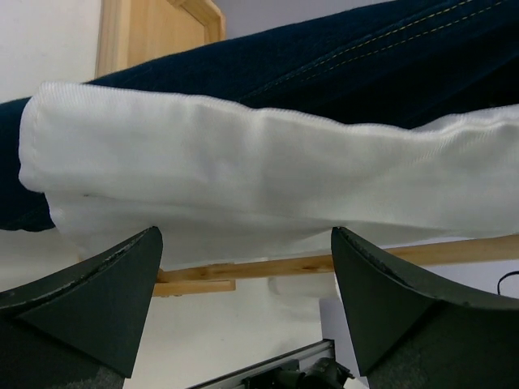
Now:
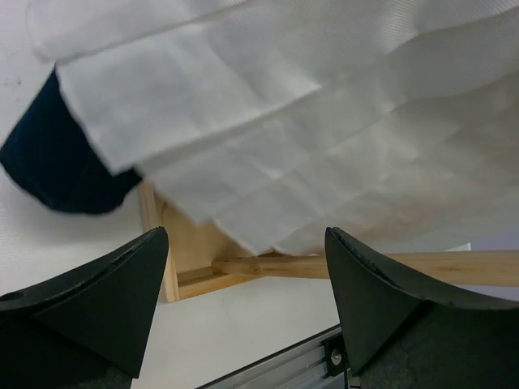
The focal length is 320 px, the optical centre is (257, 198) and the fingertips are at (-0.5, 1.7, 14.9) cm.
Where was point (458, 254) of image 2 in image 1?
[409, 248]
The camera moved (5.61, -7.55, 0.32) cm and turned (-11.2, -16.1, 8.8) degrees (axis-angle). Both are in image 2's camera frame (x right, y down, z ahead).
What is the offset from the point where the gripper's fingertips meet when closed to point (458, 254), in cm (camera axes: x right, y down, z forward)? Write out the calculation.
In image 1: (409, 248)
Lens distortion: small
Corrected for the turn = (409, 248) rotated by (11.2, 16.1, -8.8) degrees = (541, 152)
Disparity in y = 152 - 254 = -102 px
Pixels from centre = 152 - 198 = -46 px
Depth = (focal length × move down - pixels from centre × move ahead) / disparity = (320 × (-7.55) - (-46) × 0.32) / (-102) = (-2416 - (-14.72)) / (-102) = -2401.28 / (-102) = 23.5 cm
Right of the camera ≈ 14.9 cm
Down from the camera ≈ 4.2 cm
Offset = (right, down, depth) - fingertips = (14.9, 4.2, 23.5) - (-0.5, 1.7, 14.9) = (15.4, 2.5, 8.6) cm
Between the fingers? no
